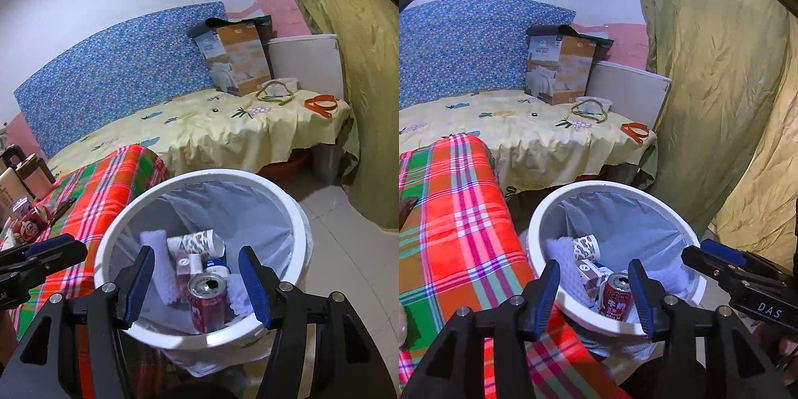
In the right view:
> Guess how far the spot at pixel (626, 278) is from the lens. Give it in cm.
26.6 cm.
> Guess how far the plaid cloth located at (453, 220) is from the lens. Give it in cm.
17.2 cm.
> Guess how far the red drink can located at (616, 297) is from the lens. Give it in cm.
24.1 cm.
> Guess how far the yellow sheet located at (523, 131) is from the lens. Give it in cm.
59.4 cm.
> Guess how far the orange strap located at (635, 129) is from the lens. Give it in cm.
90.3 cm.
